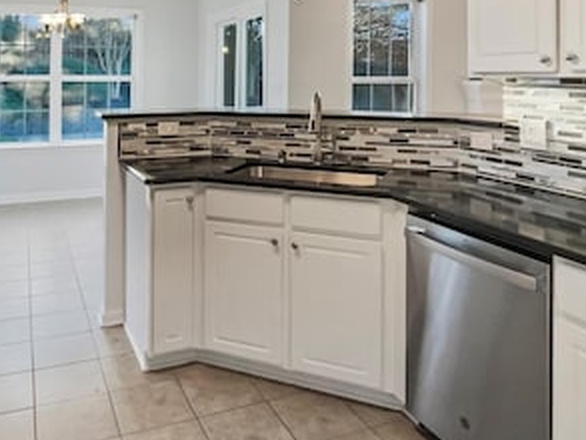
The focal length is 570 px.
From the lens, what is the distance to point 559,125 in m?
2.41

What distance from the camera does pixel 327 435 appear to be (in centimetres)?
241

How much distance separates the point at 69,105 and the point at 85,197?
1.11 metres

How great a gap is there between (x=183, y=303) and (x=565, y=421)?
1593 millimetres

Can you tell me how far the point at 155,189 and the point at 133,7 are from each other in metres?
4.70

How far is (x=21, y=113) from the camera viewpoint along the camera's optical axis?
6099mm

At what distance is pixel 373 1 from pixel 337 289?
3368 mm

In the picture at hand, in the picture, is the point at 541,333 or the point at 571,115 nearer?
the point at 541,333

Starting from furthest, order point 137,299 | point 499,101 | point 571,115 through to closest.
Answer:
point 499,101 → point 137,299 → point 571,115

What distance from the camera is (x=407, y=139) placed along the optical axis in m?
2.90

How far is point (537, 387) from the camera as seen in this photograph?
1873 mm

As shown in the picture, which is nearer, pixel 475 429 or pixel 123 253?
pixel 475 429

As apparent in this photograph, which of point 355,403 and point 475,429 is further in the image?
point 355,403

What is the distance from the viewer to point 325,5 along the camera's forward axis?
471 centimetres

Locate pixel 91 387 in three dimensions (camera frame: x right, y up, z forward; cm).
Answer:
(-93, -74, 264)

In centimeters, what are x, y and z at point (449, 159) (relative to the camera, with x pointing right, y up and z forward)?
(74, 31, 283)

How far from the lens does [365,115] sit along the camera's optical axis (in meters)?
2.97

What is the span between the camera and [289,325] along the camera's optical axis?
2.62 meters

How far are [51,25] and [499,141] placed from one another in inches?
173

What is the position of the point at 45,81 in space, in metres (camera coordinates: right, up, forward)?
(-2.88, 1.60, 6.15)

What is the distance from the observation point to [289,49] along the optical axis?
4.67 meters

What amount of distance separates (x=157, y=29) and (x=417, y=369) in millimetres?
5515

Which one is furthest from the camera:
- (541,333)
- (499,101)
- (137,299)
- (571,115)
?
(499,101)
